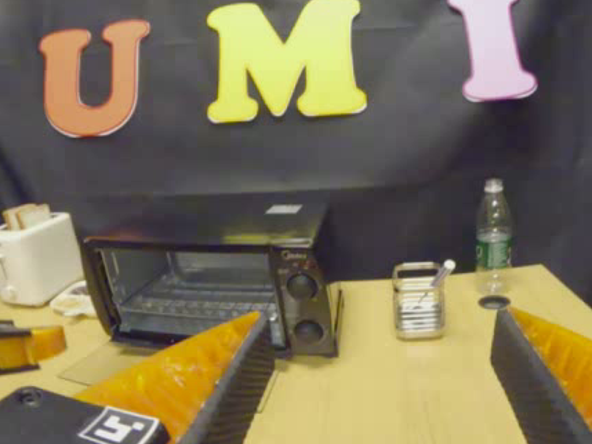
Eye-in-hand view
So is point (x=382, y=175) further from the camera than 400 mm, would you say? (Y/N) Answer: Y
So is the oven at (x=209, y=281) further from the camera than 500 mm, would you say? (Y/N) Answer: Y
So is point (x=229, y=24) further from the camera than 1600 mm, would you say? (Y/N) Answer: N
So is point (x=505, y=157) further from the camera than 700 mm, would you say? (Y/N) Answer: Y
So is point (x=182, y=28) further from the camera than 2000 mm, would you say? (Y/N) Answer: N
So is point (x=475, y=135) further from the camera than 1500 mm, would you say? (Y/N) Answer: N
